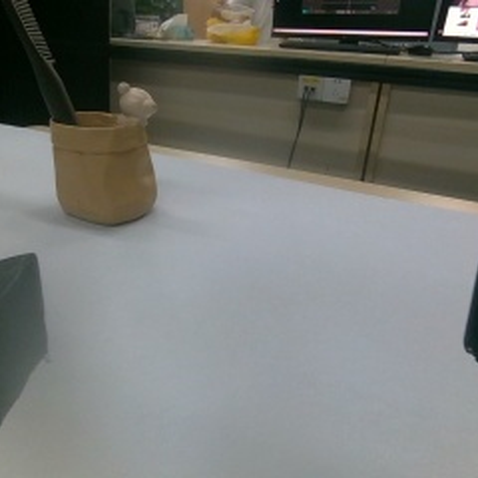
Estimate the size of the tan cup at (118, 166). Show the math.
Real span: about 7.6 cm
Edge pixels: (57, 171), (152, 164)
Apparent span = sqrt((152 - 57)^2 + (171 - 164)^2) = 95 px
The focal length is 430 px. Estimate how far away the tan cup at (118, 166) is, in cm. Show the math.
Distance from the camera = focal length * real span / apparent span = 430 * 7.6 / 95 = 34.4 cm
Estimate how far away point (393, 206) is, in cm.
40.6
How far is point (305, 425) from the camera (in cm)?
18.3
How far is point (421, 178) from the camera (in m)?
1.444
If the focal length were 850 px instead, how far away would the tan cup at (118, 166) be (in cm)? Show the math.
Distance from the camera = focal length * real span / apparent span = 850 * 7.6 / 95 = 68.0 cm
